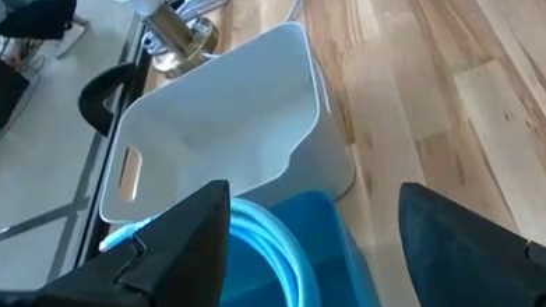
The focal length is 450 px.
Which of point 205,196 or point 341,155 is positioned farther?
point 341,155

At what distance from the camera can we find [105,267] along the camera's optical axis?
0.066m

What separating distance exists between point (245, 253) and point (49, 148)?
2736 mm

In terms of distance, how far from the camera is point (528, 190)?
0.919 ft

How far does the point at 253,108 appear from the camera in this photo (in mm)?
436

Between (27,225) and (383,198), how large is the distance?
2447mm

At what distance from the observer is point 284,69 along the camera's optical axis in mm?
404

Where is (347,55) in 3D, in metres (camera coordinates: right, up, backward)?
(0.073, 0.098, -0.442)

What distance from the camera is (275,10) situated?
559 mm

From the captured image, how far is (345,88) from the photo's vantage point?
41.6 centimetres

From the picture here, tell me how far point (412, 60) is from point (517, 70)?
0.088 metres

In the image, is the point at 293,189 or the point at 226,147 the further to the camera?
the point at 226,147

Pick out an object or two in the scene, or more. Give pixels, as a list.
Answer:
- coiled white cable (284, 276)

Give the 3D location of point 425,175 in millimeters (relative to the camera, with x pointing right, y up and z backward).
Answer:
(110, -15, -325)

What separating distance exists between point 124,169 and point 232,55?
0.456 feet

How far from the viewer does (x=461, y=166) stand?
31.3 centimetres

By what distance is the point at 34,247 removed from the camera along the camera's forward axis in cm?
219.9

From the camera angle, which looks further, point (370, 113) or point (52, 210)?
point (52, 210)
